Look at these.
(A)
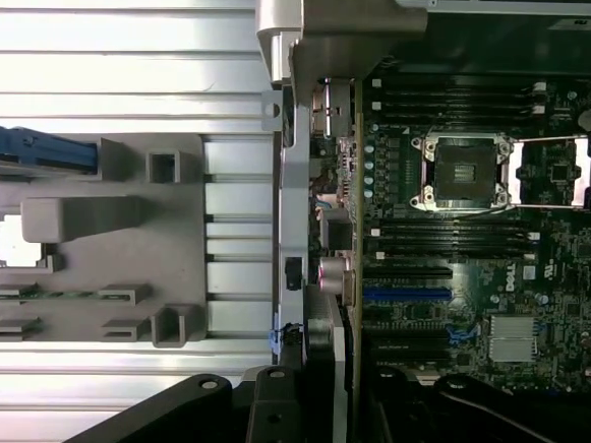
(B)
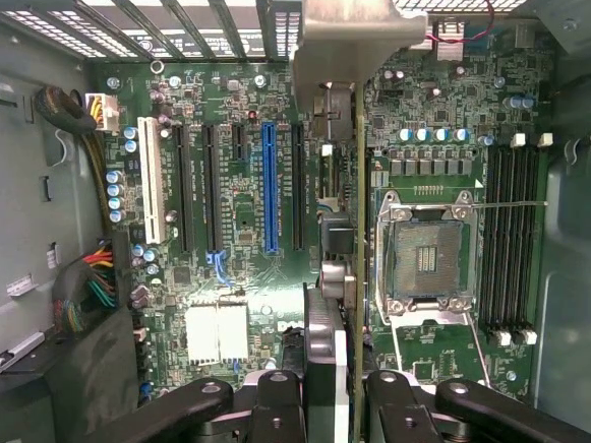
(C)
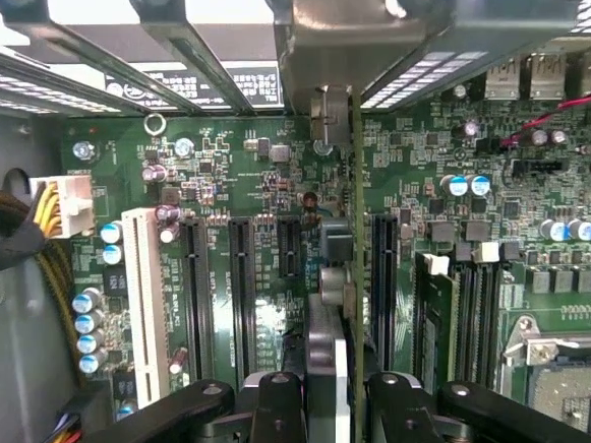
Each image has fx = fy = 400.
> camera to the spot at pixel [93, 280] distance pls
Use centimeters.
17.5cm
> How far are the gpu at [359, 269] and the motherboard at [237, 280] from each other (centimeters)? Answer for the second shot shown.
18.8cm
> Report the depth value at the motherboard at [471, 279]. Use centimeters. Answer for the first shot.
37.9cm
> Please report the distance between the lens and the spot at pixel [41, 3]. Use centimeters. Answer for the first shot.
39.2cm
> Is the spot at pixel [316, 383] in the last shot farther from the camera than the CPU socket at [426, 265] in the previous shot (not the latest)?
no
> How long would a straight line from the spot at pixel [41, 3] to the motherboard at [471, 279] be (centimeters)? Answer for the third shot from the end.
49.5cm
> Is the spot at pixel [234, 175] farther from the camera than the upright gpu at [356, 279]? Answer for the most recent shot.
yes
